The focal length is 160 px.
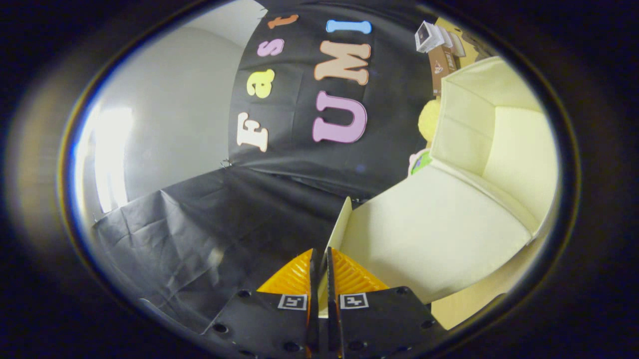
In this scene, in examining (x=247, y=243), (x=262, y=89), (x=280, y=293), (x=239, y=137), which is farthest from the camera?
(x=239, y=137)

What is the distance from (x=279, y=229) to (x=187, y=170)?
883 millimetres

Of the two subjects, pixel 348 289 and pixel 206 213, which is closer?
pixel 348 289

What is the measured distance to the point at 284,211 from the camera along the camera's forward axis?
0.778 meters

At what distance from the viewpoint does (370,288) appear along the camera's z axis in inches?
3.13

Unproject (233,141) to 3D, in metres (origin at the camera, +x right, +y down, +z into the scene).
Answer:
(-0.652, -0.373, 1.024)

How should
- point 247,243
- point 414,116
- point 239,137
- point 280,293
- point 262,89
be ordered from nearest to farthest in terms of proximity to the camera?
point 280,293 < point 247,243 < point 414,116 < point 262,89 < point 239,137

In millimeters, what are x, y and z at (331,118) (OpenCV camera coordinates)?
(44, -416, 815)

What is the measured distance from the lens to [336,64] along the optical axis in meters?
0.647

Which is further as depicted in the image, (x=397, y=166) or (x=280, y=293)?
(x=397, y=166)

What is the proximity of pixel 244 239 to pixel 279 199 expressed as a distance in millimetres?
327

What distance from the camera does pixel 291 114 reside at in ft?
2.787

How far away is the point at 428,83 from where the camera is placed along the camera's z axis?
1.839 feet

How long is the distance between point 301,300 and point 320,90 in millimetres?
952

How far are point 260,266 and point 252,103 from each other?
1.037 metres

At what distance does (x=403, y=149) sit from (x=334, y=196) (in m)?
0.501

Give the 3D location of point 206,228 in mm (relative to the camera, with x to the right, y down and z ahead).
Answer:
(-515, 213, 564)

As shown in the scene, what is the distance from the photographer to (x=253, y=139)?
0.982 m

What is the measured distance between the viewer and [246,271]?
451mm

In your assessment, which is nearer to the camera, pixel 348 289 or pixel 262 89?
pixel 348 289

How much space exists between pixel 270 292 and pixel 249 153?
1.125m

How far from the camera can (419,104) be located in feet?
2.145

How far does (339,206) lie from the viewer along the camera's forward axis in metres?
0.886
